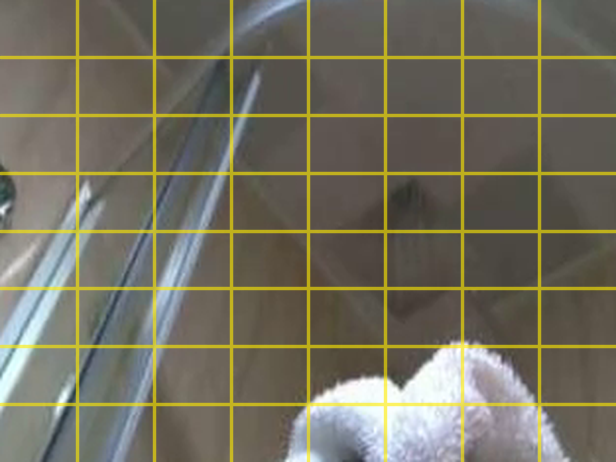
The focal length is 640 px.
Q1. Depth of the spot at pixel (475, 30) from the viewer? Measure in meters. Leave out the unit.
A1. 1.16

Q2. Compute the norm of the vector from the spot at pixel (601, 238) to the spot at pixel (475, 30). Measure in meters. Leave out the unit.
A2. 0.46

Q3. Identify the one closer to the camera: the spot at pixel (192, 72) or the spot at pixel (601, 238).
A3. spot at pixel (192, 72)

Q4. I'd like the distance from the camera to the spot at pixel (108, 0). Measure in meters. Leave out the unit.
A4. 1.38

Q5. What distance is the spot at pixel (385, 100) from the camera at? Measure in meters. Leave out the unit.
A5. 1.28

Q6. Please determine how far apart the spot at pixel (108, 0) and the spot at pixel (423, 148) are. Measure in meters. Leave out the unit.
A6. 0.69

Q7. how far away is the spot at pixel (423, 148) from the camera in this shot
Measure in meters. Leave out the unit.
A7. 1.32

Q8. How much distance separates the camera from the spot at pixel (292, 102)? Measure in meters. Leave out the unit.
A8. 1.34

